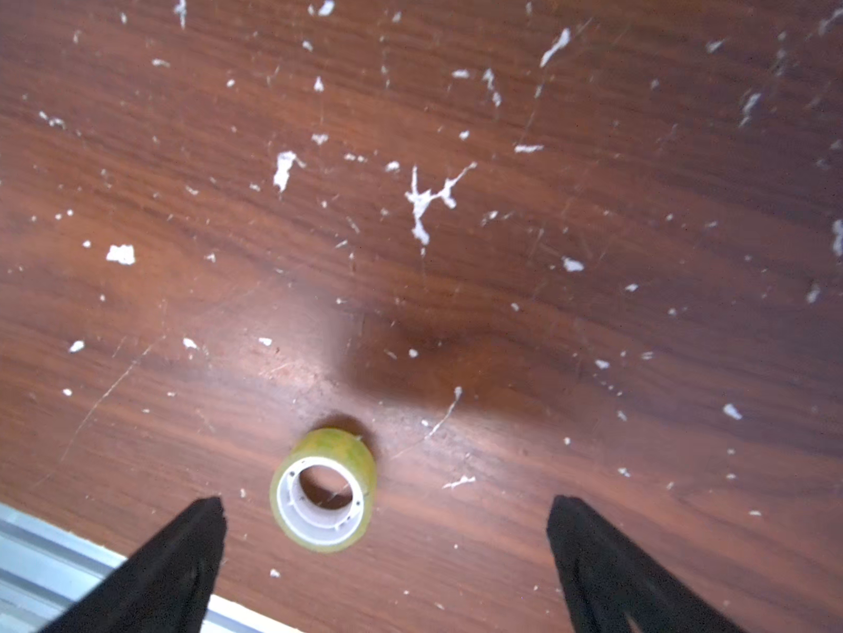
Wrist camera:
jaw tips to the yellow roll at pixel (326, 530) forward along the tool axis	34 millimeters.
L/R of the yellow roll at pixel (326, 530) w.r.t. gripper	Left.
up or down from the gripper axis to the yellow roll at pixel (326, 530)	Down.
